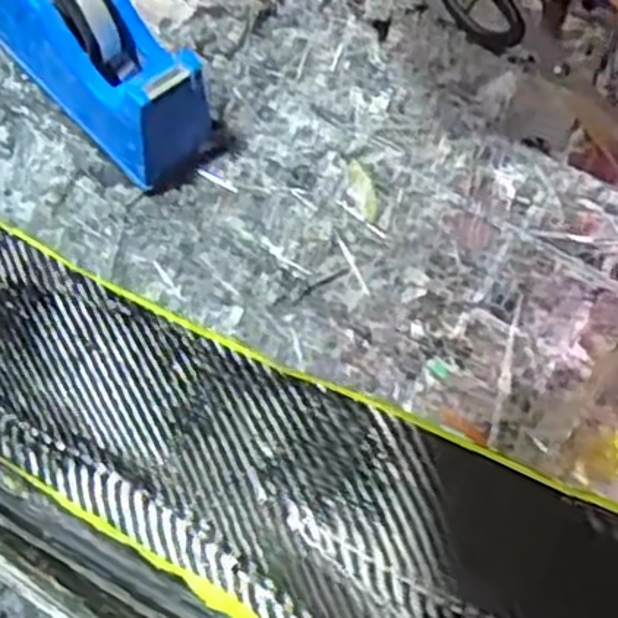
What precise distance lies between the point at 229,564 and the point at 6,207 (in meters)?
0.26

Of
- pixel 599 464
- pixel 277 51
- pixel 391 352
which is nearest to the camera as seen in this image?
pixel 599 464

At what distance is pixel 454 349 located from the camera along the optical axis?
56.4cm

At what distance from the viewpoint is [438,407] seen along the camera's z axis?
547mm

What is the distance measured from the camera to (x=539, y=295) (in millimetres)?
573

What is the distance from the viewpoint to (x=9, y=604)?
20.03 inches

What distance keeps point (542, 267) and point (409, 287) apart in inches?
3.20

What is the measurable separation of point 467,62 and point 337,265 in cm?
17.0

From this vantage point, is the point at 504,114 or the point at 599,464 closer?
the point at 599,464

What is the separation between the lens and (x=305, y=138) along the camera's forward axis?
597 millimetres

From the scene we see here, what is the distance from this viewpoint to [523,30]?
621mm

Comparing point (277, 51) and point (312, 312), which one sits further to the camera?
point (277, 51)

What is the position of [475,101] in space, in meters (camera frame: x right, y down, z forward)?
(0.108, -0.135, 0.613)

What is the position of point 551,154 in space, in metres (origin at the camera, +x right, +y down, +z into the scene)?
(0.153, -0.098, 0.602)

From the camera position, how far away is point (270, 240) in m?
0.58

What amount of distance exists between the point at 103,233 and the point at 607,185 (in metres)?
0.31

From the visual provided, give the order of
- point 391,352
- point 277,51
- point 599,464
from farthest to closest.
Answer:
point 277,51, point 391,352, point 599,464

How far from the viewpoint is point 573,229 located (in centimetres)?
58.6

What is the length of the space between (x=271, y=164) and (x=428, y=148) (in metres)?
0.10

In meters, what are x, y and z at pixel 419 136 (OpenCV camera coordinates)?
(0.071, -0.111, 0.604)

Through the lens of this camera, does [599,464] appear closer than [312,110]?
Yes

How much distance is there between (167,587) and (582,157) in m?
0.37

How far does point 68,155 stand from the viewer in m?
0.58
